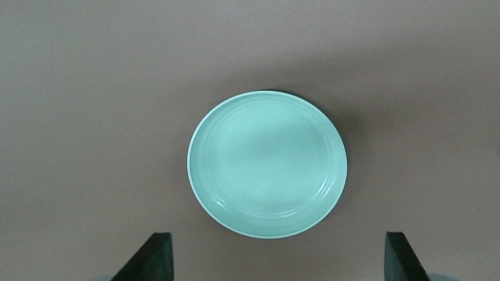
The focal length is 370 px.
| L/R offset to the blue plate @ x=268, y=165 | Left by 3.4 centimetres. |
| axial distance tip to the blue plate @ x=268, y=165 | 30.7 centimetres. |
